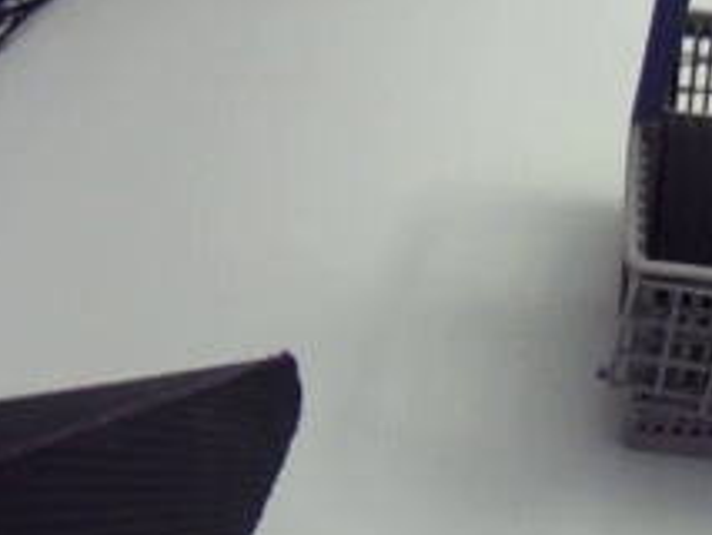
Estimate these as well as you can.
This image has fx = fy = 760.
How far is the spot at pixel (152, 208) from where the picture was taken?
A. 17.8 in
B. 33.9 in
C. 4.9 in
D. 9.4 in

A.

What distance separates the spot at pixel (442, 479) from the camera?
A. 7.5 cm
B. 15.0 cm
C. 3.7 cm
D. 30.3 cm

D.

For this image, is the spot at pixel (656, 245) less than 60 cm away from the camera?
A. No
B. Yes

B.

